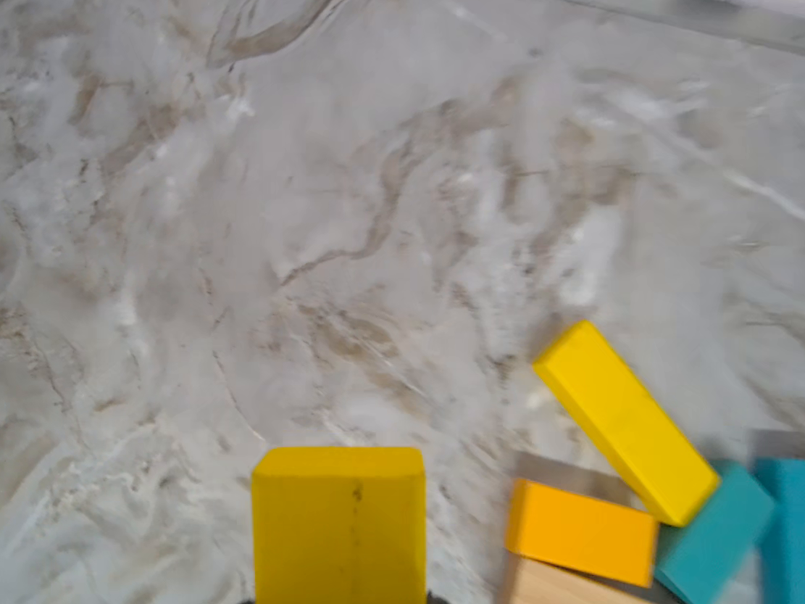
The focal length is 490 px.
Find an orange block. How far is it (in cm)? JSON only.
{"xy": [572, 530], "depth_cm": 21.3}
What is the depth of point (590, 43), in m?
0.273
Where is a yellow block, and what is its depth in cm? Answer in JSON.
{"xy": [335, 500], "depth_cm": 7.8}
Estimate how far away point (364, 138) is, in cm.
24.5
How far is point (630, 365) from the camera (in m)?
0.245
